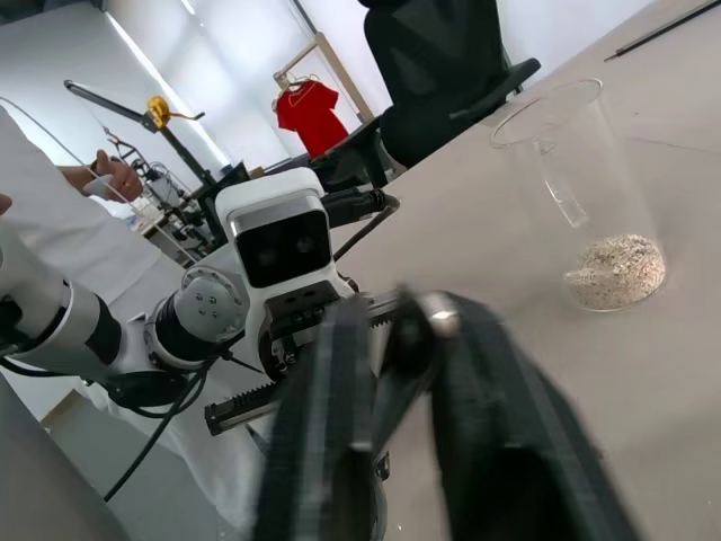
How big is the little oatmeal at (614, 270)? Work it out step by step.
Actual span ≈ 4.1 cm
Edges: (599, 240), (631, 303)
Span in the image = √((631 − 599)² + (303 − 240)²) = 71 px
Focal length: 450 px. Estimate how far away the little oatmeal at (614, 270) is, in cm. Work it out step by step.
Distance from the camera = focal length × actual span / span in the image = 450 × 4.1 / 71 = 26.0 cm
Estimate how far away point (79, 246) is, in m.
0.851
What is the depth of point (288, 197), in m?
0.188
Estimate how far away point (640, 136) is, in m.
0.385
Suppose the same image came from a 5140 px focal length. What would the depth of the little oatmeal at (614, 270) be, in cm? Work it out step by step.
Distance from the camera = focal length × actual span / span in the image = 5140 × 4.1 / 71 = 296.8 cm
